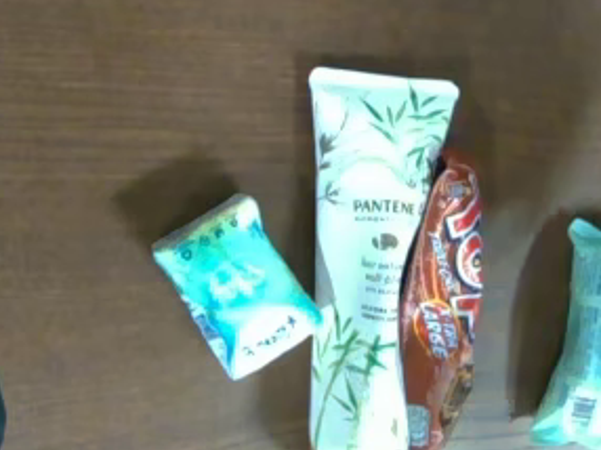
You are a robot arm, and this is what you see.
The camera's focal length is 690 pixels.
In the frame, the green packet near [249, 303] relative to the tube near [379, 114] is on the left.
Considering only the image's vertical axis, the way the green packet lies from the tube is down.
